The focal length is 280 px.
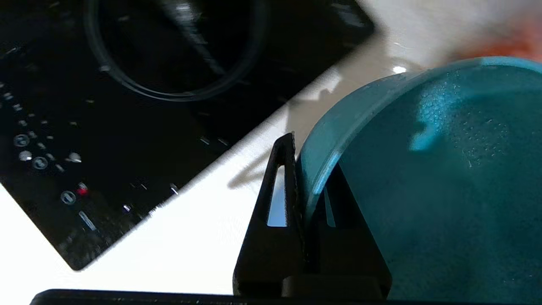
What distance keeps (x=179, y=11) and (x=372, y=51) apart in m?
0.225

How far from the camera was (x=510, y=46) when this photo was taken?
309 millimetres

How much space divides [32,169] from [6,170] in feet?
0.084

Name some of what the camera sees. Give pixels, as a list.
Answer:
- matte teal-blue bowl (423, 178)

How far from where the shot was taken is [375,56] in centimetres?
32.3

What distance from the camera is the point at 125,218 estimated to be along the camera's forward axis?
29.9 centimetres

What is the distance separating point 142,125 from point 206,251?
15.6 centimetres

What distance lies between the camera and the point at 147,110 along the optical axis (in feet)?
0.981

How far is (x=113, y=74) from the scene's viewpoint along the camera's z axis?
297 millimetres

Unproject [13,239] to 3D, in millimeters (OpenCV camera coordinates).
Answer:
(-274, 88, 289)

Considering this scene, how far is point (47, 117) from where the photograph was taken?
0.292 m

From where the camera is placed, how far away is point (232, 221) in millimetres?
310

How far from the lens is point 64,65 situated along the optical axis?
0.294m

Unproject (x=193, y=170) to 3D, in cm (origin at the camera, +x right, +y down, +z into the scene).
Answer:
(-8.6, 1.6, 30.4)

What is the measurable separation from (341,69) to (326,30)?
0.160ft
